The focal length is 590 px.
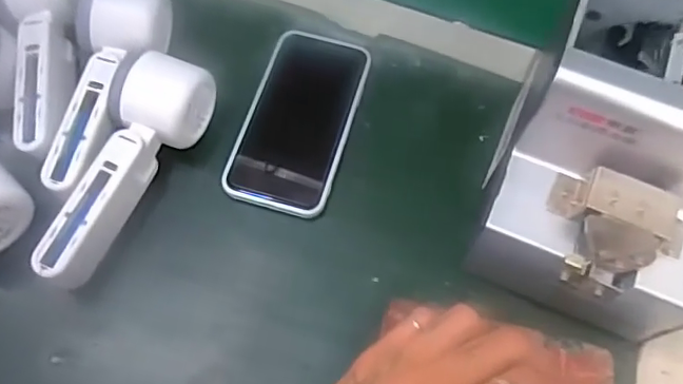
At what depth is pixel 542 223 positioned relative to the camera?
32.6 centimetres

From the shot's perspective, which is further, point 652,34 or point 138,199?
point 138,199

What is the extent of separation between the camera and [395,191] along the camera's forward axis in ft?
1.369

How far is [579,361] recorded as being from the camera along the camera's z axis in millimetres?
329

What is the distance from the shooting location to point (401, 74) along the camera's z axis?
44.4 centimetres

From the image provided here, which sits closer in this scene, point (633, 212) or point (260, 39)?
point (633, 212)

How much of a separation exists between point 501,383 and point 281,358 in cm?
14.2

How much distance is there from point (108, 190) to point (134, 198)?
32 millimetres

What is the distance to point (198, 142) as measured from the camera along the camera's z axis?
0.417 metres

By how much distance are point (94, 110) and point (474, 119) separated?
26.4cm

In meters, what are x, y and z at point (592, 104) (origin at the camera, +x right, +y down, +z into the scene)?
(0.124, -0.043, 0.291)

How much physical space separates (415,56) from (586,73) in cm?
17.9

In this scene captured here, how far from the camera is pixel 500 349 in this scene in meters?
0.289

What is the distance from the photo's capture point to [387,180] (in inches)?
16.52

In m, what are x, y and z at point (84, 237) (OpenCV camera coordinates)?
(-0.153, 0.027, 0.352)

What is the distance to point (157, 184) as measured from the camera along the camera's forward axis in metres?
0.403

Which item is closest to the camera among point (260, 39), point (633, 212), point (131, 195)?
point (633, 212)

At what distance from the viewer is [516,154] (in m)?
0.339

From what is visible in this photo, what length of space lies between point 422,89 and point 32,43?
273 mm

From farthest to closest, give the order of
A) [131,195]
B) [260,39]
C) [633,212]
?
1. [260,39]
2. [131,195]
3. [633,212]

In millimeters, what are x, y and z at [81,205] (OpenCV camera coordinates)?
(-157, 8, 357)

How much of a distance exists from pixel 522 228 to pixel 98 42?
12.06 inches
